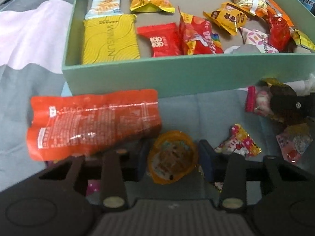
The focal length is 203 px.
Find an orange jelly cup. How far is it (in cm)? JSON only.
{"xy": [172, 156], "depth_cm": 14.9}
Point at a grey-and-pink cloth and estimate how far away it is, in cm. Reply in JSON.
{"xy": [2, 62], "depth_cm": 18.9}
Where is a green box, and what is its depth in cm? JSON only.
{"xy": [198, 78], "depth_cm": 18.7}
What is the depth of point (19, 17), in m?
0.245
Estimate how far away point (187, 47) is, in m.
0.195
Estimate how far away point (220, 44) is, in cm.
25.3
